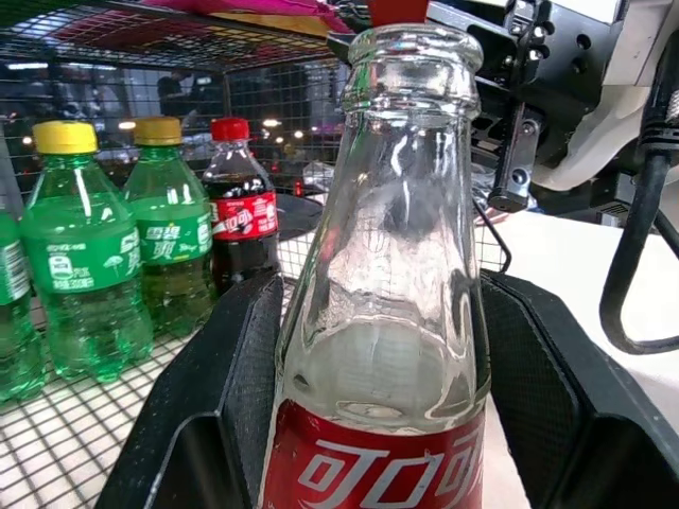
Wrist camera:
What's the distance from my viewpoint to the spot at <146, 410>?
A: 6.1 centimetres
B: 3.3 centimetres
A
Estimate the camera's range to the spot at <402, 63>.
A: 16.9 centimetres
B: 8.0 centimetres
B
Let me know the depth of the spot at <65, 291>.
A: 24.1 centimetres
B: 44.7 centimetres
A
